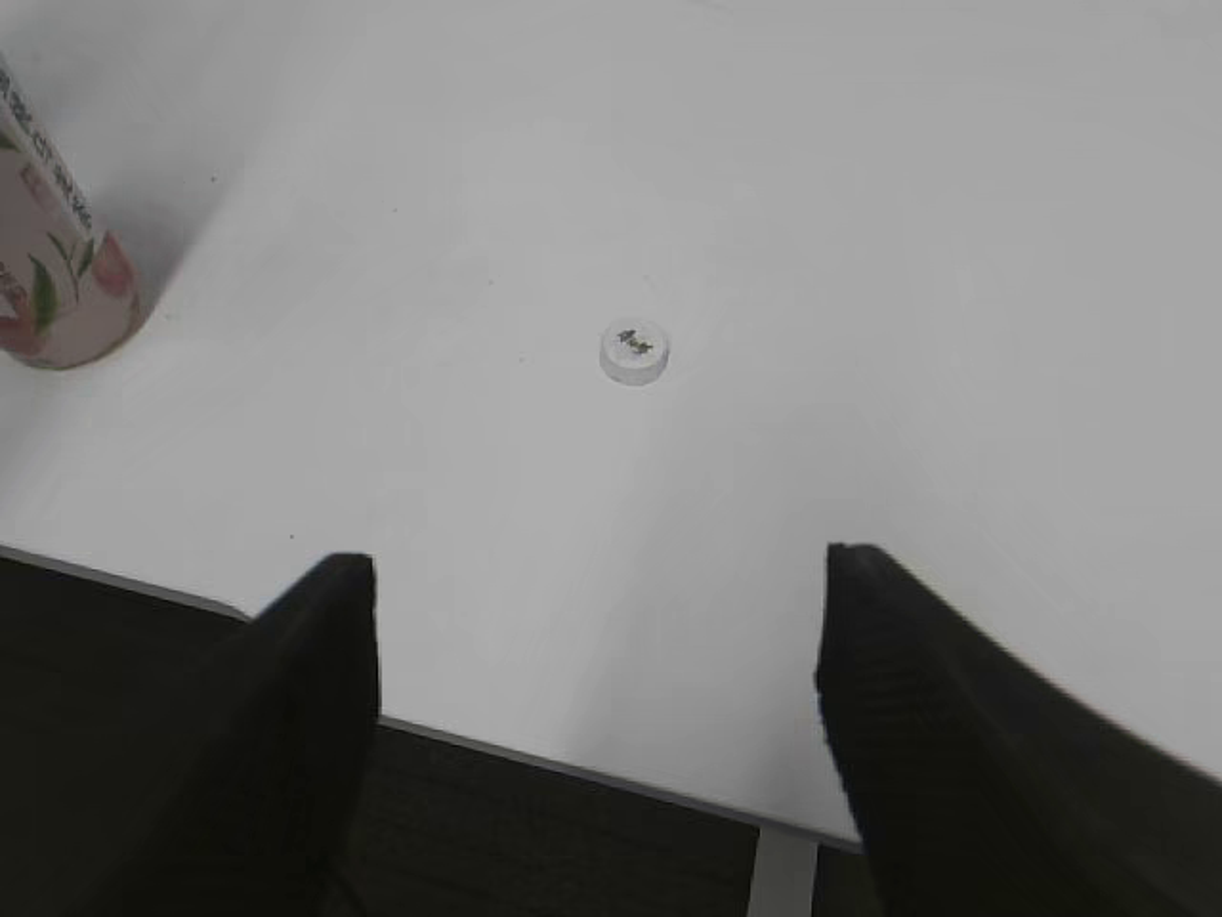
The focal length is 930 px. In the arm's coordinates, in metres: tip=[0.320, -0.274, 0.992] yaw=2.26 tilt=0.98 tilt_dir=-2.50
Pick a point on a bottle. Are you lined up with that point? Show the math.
Bottle: pixel (56, 270)
Where the gripper would land if it went straight down: (551, 855)
Gap right in the picture ~ -0.201 m
Gap up in the picture ~ 0.209 m
Picture right, in the arm's axes = (cos(yaw), sin(yaw)) = (cos(2.26), sin(2.26)) = (-0.636, 0.772)
Picture up, in the arm's axes = (-sin(yaw), cos(yaw)) = (-0.772, -0.636)
Move = gap right * picture right + gap up * picture up = -0.201 * (-0.636, 0.772) + 0.209 * (-0.772, -0.636) = (-0.034, -0.288) m
Goal = tip + move = (0.320, -0.274) + (-0.034, -0.288) = (0.286, -0.562) m
Distance to move = sqrt((-0.034)**2 + (-0.288)**2) = 0.290 m
Lined up (within 0.02 m)? 0.290 >= 0.02, so no
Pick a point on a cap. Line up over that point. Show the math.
Cap: pixel (634, 352)
Where the gripper would land if it went straight down: (551, 855)
Gap right in the picture ~ 0.034 m
Gap up in the picture ~ 0.208 m
Picture right, in the arm's axes = (cos(yaw), sin(yaw)) = (cos(2.26), sin(2.26)) = (-0.636, 0.772)
Picture up, in the arm's axes = (-sin(yaw), cos(yaw)) = (-0.772, -0.636)
Move = gap right * picture right + gap up * picture up = 0.034 * (-0.636, 0.772) + 0.208 * (-0.772, -0.636) = (-0.182, -0.106) m
Goal = tip + move = (0.320, -0.274) + (-0.182, -0.106) = (0.138, -0.380) m
Distance to move = sqrt((-0.182)**2 + (-0.106)**2) = 0.211 m
Lined up before moving (within 0.02 m)? 0.211 >= 0.02, so no
